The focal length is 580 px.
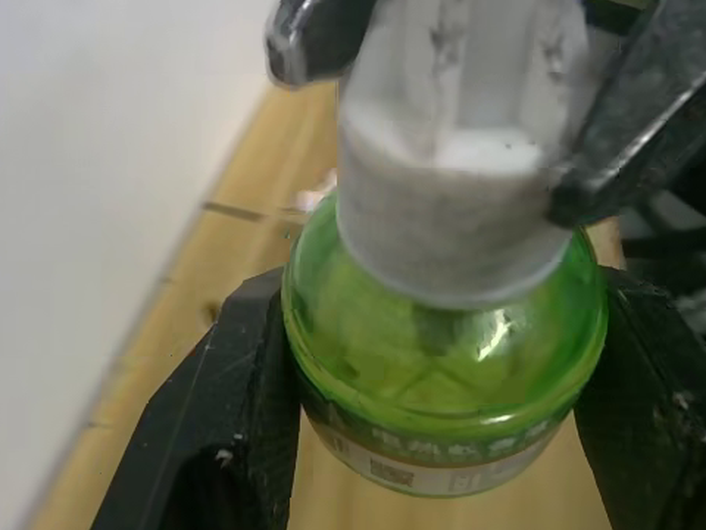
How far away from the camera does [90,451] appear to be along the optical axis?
31.1 centimetres

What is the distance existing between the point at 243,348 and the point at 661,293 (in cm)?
5.3

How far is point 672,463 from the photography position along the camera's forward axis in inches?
2.35

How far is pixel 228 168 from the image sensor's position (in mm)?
466

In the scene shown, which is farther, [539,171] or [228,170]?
[228,170]

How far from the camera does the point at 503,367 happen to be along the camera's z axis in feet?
0.20

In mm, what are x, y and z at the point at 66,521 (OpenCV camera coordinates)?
(-135, 121, 288)

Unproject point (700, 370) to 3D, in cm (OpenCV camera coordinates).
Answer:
(3.8, 1.2, 6.2)

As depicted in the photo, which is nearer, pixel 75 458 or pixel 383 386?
pixel 383 386

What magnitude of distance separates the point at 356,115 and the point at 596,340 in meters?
0.04

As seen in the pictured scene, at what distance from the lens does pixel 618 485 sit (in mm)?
70

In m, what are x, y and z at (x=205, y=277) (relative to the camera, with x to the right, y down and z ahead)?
(-0.097, 0.008, 0.388)

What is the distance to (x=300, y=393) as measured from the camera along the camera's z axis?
7.7 centimetres

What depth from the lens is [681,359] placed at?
0.209 ft

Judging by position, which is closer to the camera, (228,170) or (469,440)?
(469,440)

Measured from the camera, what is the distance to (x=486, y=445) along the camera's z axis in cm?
6.5

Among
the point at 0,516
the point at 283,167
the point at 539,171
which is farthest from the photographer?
the point at 283,167

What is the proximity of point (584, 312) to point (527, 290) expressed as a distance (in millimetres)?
11

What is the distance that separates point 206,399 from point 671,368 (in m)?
0.05

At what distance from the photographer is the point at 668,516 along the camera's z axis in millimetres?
62

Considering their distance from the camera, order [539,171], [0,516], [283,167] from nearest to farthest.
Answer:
[539,171] → [0,516] → [283,167]

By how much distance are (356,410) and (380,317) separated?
11 millimetres
